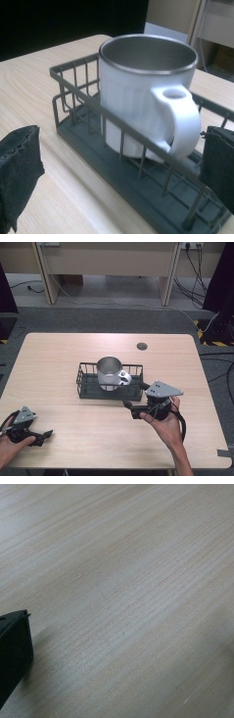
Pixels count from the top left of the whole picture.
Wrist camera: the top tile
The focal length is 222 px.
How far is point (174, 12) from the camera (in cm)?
167.7
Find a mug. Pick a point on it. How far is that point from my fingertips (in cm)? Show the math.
Where the fingertips would meet: at (117, 134), depth: about 11.2 cm
Mug: at (139, 96), depth: about 17.7 cm
Forward = object depth - fingertip depth = 17.7 - 11.2 = 6.5 cm
Right of the fingertips: about 2.3 cm
Down from the fingertips: about -2.7 cm
Total distance = sqrt(forward^2 + right^2 + down^2) = sqrt(6.5^2 + 2.3^2 + (-2.7)^2) = 7.4 cm
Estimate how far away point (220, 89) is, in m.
0.44
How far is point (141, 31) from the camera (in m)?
1.50
